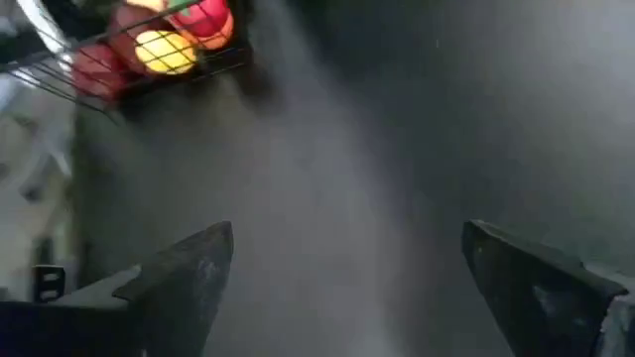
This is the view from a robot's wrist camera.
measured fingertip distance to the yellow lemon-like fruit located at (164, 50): 38.5 centimetres.
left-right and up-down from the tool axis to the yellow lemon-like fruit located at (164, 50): 20.2 centimetres left, 6.7 centimetres up.
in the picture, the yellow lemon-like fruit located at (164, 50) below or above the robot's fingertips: Above.
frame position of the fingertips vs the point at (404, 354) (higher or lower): Higher.
